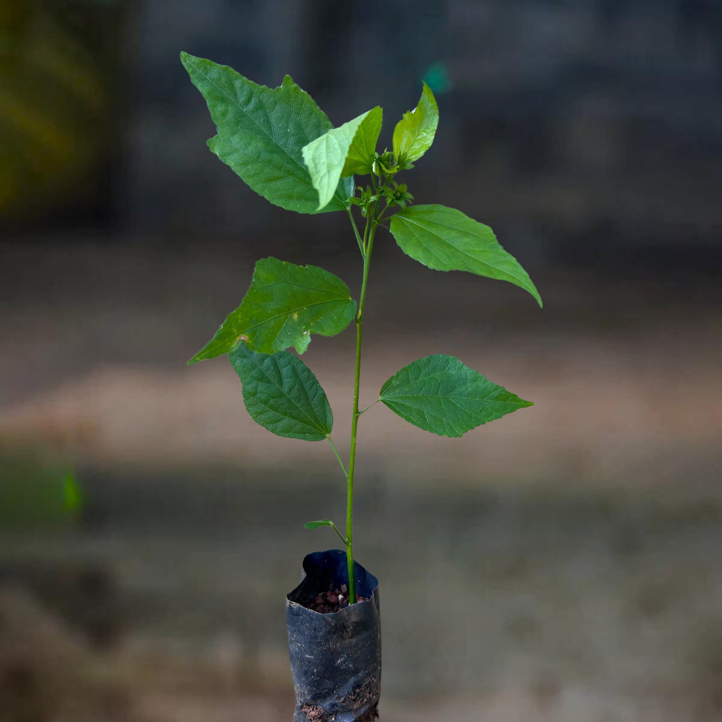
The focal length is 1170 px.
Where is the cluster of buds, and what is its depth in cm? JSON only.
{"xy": [387, 189], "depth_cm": 65.9}
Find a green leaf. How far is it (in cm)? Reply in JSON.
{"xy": [265, 134], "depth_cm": 65.3}
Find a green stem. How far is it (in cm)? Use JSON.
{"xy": [357, 414], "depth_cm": 69.1}
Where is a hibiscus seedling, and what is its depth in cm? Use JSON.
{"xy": [324, 300], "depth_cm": 65.1}
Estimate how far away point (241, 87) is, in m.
0.65
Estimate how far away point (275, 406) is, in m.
0.69
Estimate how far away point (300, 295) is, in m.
0.64
